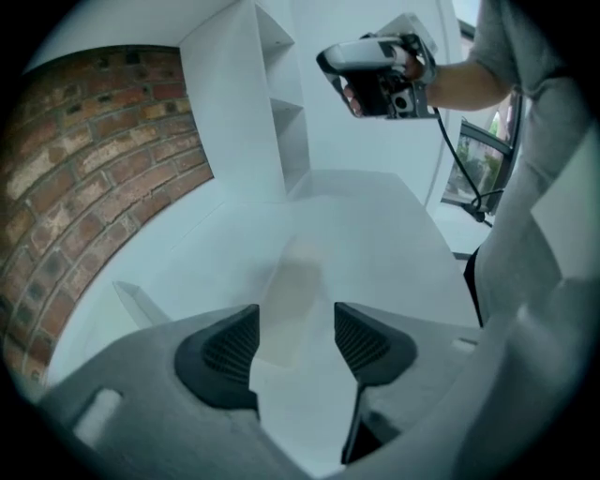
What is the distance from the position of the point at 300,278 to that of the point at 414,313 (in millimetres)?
164

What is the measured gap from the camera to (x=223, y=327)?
0.061 metres

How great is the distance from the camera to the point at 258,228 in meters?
0.301

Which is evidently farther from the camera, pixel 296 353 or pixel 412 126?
pixel 412 126

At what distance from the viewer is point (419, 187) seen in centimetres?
45.2

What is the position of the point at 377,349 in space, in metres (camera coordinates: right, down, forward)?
(0.034, 0.049, 0.049)

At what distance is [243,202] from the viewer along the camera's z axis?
0.403m

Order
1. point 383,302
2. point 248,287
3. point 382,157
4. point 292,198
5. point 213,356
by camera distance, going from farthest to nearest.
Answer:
point 382,157 > point 292,198 > point 248,287 > point 383,302 > point 213,356

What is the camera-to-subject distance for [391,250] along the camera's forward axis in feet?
0.714

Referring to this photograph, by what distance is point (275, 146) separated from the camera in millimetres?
283

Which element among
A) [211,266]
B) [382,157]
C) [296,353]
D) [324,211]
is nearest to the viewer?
[296,353]

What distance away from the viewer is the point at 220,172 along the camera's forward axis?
358 mm

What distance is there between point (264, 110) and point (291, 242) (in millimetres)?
282

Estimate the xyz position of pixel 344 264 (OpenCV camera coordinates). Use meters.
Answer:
(0.068, 0.040, 0.211)

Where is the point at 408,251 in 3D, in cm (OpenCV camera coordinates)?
(18.7, 2.2, 21.0)

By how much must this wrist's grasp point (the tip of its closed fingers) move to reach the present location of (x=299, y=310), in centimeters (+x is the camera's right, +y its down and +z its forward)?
(-0.9, 3.7, 5.7)

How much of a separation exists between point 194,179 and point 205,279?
0.367 meters

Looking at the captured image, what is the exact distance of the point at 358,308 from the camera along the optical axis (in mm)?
76

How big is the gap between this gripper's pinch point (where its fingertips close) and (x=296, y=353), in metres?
0.076

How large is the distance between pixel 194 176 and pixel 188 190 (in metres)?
0.053

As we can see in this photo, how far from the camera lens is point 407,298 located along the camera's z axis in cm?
15.6

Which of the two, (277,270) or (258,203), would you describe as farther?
(258,203)

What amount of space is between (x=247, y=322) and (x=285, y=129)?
60.0 centimetres

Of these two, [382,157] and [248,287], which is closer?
[248,287]

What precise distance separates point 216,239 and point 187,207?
0.447 feet

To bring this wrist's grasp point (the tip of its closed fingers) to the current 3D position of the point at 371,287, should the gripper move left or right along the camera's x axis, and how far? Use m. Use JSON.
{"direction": "right", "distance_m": 0.091}

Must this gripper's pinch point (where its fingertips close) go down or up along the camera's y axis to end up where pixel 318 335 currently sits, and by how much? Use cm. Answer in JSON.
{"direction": "down", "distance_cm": 5.7}
